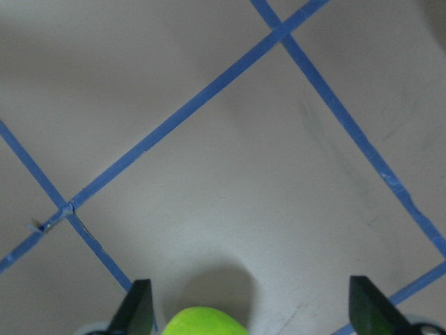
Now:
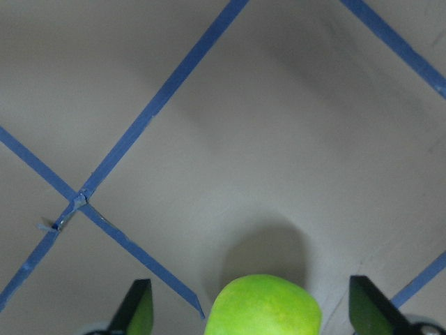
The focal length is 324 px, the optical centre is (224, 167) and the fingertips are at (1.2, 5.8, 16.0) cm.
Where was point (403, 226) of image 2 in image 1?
[338, 281]
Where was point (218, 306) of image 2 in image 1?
[168, 332]
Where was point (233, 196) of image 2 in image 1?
[199, 231]
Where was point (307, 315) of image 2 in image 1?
out of view
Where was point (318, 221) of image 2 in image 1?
[267, 266]
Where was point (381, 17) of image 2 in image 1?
[346, 108]
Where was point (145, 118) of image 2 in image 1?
[137, 152]
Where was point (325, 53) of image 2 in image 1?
[296, 129]
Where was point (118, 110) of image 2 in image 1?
[115, 140]
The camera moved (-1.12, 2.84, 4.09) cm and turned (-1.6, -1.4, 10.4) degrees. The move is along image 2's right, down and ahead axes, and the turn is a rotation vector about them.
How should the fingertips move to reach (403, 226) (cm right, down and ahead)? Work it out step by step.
Match in image 1: (338, 281)
Lens distortion: small
Without the rotation = (338, 281) rotated by (1.6, 1.4, -10.4) degrees = (364, 249)
Parallax in x = 364 - 403 = -39 px
Pixels from centre = 364 - 224 = 140 px
Depth = (focal length * move right - pixels from centre * move ahead) / parallax = (324 * (-1.12) - 140 * 4.09) / (-39) = (-362.88 - 572.6) / (-39) = -935.48 / (-39) = 24.0 cm
Right of the camera = (x - centre x) * depth / focal length = (403 - 224) * 24.0 / 324 = 13.3 cm
Down from the camera = (y - centre y) * depth / focal length = (226 - 167) * 24.0 / 324 = 4.4 cm
From the fingertips = (right, down, depth) - fingertips = (13.3, 4.4, 24.0) - (1.2, 5.8, 16.0) = (12.1, -1.4, 8.0) cm
Between the fingers? no
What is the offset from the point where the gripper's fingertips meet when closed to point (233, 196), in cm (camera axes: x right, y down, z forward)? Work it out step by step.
Match in image 1: (199, 231)
Lens distortion: small
Without the rotation = (199, 231) rotated by (1.6, 1.4, -10.4) degrees = (218, 224)
Parallax in y = 224 - 196 = 28 px
Pixels from centre = 224 - 167 = 57 px
Depth = (focal length * move down - pixels from centre * move ahead) / parallax = (324 * 2.84 - 57 * 4.09) / 28 = (920.16 - 233.13) / 28 = 687.03 / 28 = 24.5 cm
Right of the camera = (x - centre x) * depth / focal length = (233 - 224) * 24.5 / 324 = 0.7 cm
Down from the camera = (y - centre y) * depth / focal length = (196 - 167) * 24.5 / 324 = 2.2 cm
From the fingertips = (right, down, depth) - fingertips = (0.7, 2.2, 24.5) - (1.2, 5.8, 16.0) = (-0.5, -3.6, 8.5) cm
Between the fingers? no
